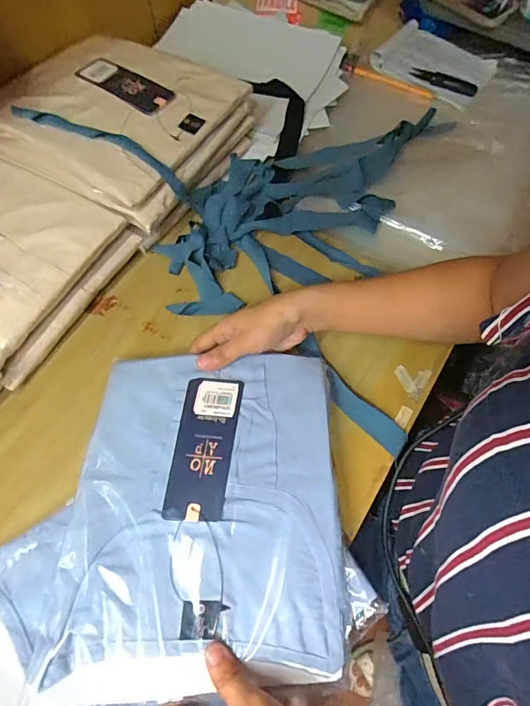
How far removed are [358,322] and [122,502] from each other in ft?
0.804

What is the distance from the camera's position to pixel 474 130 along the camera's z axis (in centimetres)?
54.7

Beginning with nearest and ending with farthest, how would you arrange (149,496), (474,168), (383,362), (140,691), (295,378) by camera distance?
(140,691) → (149,496) → (295,378) → (383,362) → (474,168)

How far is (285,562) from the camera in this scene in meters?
0.327

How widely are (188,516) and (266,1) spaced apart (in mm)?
767

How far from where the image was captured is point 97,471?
0.369 m

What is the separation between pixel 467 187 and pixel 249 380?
1.193 feet

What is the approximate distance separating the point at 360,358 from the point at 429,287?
11.0 centimetres

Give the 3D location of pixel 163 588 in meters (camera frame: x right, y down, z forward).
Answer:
(-0.070, 0.170, 0.322)

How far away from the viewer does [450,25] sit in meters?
0.629

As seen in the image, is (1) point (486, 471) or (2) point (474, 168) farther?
(2) point (474, 168)

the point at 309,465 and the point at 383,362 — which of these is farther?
the point at 383,362

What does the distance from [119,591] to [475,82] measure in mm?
739

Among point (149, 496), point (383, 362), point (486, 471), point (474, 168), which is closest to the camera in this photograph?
point (486, 471)

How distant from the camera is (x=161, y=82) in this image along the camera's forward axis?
0.528m

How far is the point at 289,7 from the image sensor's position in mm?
678

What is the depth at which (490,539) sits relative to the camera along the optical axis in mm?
204

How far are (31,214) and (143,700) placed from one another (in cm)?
45.3

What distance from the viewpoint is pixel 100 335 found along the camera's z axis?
48.1 centimetres

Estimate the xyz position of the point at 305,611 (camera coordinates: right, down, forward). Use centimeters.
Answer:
(3.2, 18.9, 31.5)

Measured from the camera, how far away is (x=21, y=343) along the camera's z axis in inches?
17.32

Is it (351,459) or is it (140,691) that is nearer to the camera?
(140,691)

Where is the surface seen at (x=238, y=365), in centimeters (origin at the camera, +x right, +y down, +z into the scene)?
(-2.2, 1.2, 40.5)
